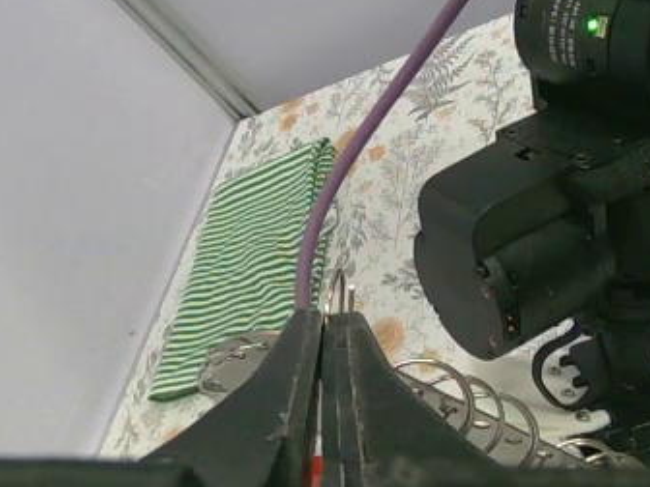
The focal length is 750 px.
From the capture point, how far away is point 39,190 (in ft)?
2.65

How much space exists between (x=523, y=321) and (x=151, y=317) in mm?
686

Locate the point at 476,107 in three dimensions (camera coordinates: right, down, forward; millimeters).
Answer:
(146, -131, 717)

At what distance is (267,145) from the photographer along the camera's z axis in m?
0.94

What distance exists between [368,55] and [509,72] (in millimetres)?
266

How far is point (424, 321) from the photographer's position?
1.954 ft

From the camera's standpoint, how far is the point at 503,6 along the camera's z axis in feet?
2.66

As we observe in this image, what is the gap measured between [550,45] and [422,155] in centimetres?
45.6

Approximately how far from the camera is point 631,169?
0.816ft

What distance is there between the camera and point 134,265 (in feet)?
2.91

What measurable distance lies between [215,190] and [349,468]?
87.1 centimetres

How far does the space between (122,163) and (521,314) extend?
0.73 m

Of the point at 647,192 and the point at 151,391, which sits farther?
the point at 151,391

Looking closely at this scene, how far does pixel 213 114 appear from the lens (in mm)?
1034

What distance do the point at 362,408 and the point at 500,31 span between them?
735 mm

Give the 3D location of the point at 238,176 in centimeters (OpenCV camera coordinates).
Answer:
(-10.3, -8.1, 90.9)

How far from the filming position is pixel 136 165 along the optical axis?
916 mm

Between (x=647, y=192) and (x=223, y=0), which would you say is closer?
(x=647, y=192)

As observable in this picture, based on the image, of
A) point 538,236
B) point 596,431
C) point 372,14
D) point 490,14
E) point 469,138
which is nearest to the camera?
point 538,236

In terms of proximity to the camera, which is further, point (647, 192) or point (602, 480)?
point (647, 192)

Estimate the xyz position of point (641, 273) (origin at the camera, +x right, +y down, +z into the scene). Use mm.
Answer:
(121, 11, 284)

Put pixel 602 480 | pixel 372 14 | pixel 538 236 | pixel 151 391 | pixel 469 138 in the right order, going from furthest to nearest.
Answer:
pixel 372 14 → pixel 151 391 → pixel 469 138 → pixel 538 236 → pixel 602 480

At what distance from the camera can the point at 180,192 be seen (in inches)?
37.82
